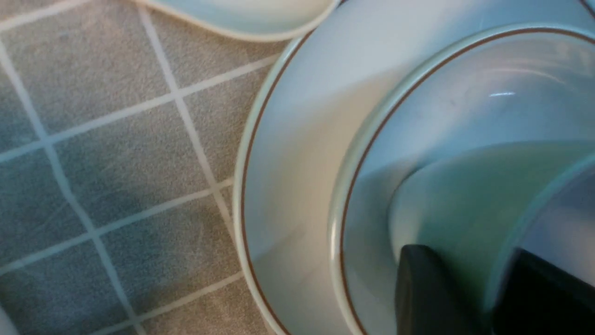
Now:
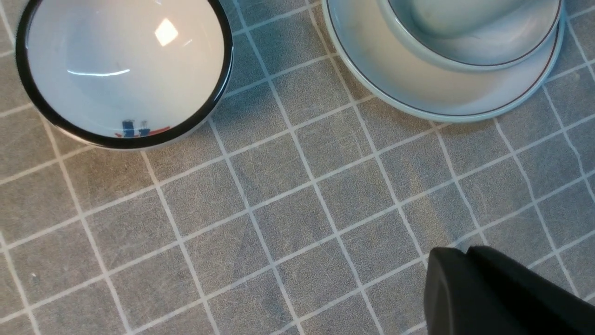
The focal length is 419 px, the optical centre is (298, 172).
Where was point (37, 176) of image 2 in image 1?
out of view
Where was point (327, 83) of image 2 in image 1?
[245, 321]
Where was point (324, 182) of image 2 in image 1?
out of view
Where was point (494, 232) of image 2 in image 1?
out of view
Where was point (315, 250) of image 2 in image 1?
out of view
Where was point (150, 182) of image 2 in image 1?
out of view
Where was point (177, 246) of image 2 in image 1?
out of view
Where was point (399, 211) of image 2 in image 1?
out of view
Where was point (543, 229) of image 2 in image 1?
out of view
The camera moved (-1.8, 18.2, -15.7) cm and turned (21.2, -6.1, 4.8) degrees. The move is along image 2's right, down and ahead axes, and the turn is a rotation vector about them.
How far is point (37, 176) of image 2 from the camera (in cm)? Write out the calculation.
In image 1: out of view, so can't triangulate
Estimated depth ≈ 26.4 cm
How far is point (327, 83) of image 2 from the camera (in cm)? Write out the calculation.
In image 1: (245, 321)
Lens distortion: small
Without the rotation = (245, 321) rotated by (-21.2, 6.1, -4.8) degrees = (306, 534)
Disparity in y = 534 - 83 = 451 px
Pixels from centre = 534 - 172 = 362 px
Depth = (focal length * move down - pixels from centre * move ahead) / disparity = (419 * 18.2 - 362 * (-15.7)) / 451 = (7625.8 - (-5683.4)) / 451 = 13309.2 / 451 = 29.5 cm
